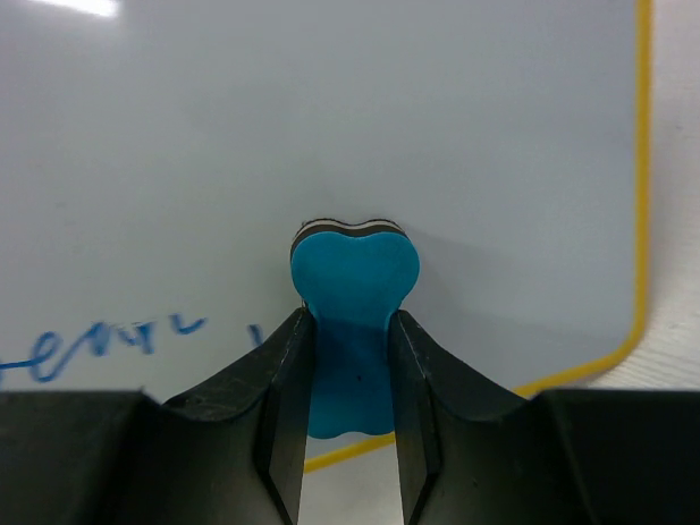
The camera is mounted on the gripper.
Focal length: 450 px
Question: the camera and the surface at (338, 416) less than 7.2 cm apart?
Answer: no

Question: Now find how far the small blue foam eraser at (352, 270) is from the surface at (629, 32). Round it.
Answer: 20 cm

